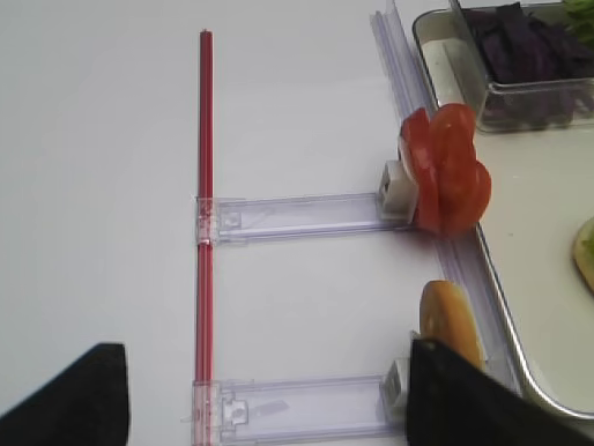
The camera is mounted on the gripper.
[request] Estimate the straight-line distance from the gripper tips to the red tomato slice at (416, 153). Use cm.
[reply] Around 27.0 cm, I'd say.
